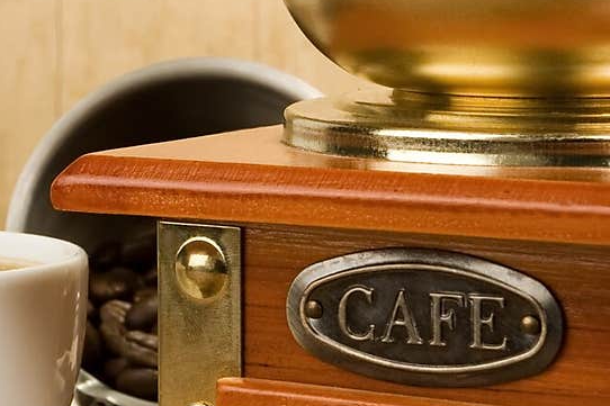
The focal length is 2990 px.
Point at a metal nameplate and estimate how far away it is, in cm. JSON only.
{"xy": [424, 317], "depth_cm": 53.4}
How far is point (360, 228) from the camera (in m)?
0.533
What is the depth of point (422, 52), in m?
0.553
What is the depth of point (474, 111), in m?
0.556
